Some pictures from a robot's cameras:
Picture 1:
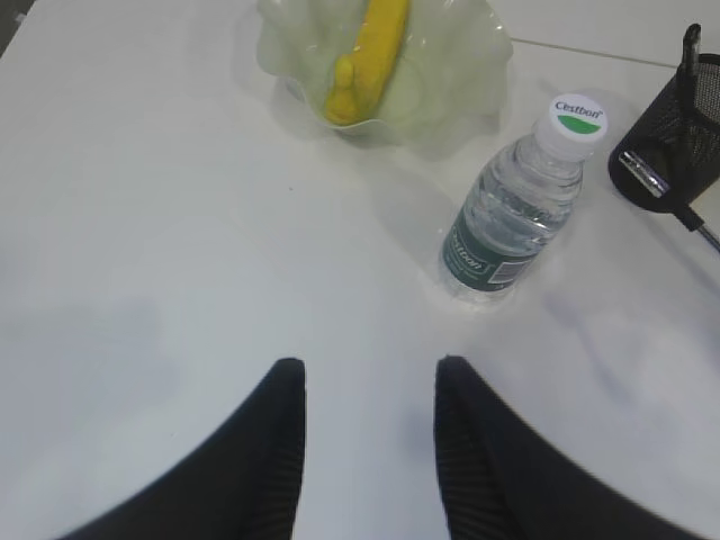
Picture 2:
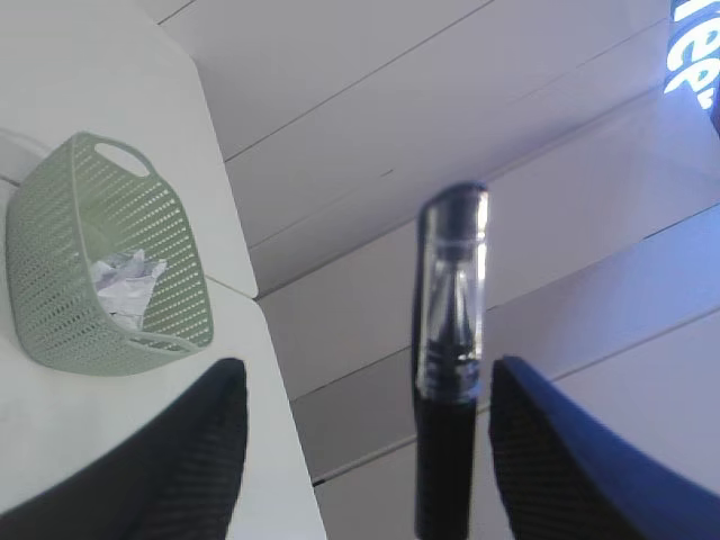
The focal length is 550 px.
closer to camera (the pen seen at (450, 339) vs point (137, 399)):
the pen seen at (450, 339)
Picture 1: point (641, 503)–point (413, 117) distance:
0.343 m
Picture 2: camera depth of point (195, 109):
1.054 m
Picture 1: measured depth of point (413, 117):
0.499 m
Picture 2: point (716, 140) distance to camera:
1.711 m
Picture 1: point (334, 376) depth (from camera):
0.375 m
